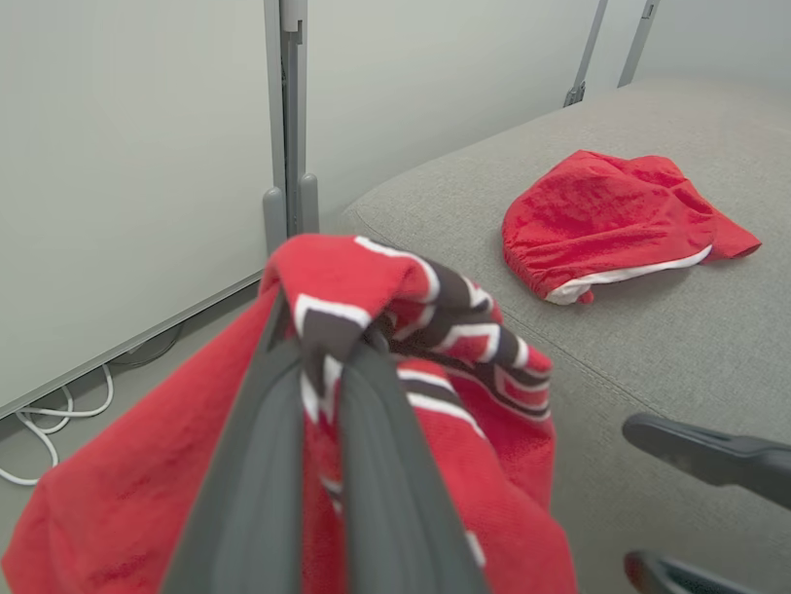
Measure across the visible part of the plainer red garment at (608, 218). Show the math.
Real span ≈ 17.8 cm
Opposite edges: (503, 250), (696, 193)
Span in the image = √((696 − 503)² + (250 − 193)²) = 201 px
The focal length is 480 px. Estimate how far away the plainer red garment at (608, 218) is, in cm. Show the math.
Distance = focal length × real span ÷ span in the image = 480 × 17.8 ÷ 201 = 42.5 cm
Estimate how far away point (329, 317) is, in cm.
7.9
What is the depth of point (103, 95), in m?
0.554
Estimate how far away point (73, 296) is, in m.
0.638
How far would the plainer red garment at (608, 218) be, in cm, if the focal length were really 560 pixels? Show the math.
Distance = focal length × real span ÷ span in the image = 560 × 17.8 ÷ 201 = 49.6 cm
